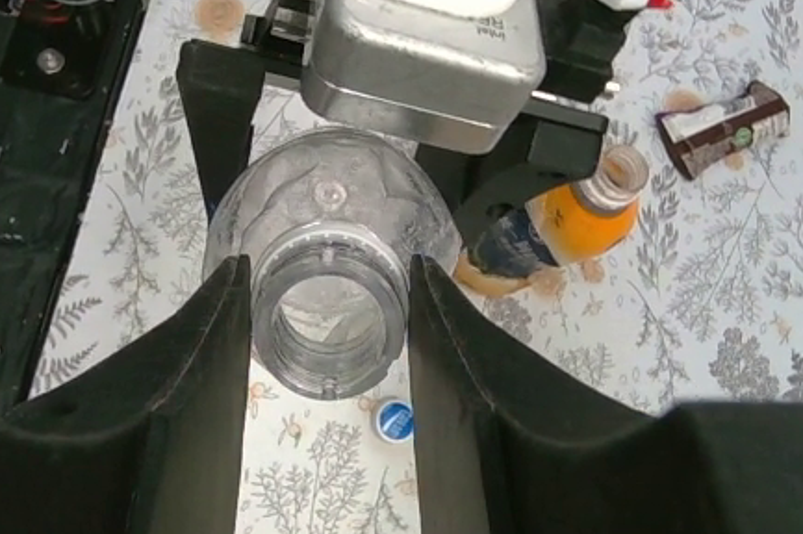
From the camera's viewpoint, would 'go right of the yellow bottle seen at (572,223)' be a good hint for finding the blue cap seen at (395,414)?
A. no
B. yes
A.
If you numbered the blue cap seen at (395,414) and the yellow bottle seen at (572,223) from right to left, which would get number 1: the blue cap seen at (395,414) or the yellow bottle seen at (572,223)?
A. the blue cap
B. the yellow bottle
B.
